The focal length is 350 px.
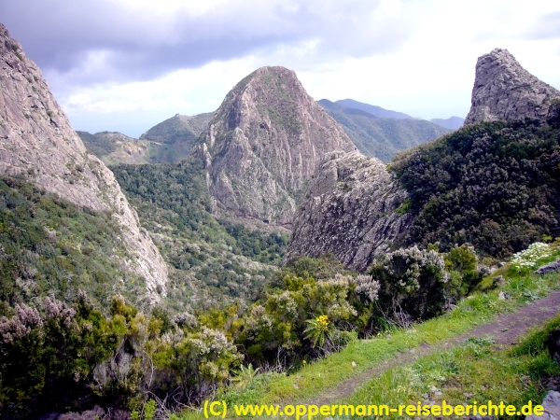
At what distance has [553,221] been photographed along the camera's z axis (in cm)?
2253

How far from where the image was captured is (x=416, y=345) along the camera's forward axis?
8.83 m

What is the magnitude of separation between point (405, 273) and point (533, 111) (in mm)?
39133

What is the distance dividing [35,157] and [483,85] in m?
74.5

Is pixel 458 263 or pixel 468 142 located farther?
pixel 468 142

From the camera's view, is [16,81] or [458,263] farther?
[16,81]

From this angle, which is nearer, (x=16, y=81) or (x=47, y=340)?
(x=47, y=340)

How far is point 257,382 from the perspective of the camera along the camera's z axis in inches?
345

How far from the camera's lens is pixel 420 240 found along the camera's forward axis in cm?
2933

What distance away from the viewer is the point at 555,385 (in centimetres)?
552

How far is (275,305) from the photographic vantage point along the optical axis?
1253cm

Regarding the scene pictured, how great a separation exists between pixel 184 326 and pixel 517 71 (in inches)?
2209

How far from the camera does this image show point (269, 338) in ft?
38.6

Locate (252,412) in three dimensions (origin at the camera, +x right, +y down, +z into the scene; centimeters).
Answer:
(-60, 443, 767)

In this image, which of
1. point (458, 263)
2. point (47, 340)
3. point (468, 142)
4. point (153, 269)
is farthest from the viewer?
point (153, 269)

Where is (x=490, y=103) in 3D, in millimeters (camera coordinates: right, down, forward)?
(29044, -14747, 48312)

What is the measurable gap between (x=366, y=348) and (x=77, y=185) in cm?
7002

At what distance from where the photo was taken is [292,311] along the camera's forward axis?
1181cm

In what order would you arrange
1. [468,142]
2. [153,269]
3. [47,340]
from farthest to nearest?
[153,269], [468,142], [47,340]

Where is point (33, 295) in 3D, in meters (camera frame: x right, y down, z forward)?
(-26.33, 9.11, 37.34)

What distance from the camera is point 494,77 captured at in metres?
50.2

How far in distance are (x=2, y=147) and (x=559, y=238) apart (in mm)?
70539

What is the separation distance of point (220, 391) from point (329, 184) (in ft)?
135
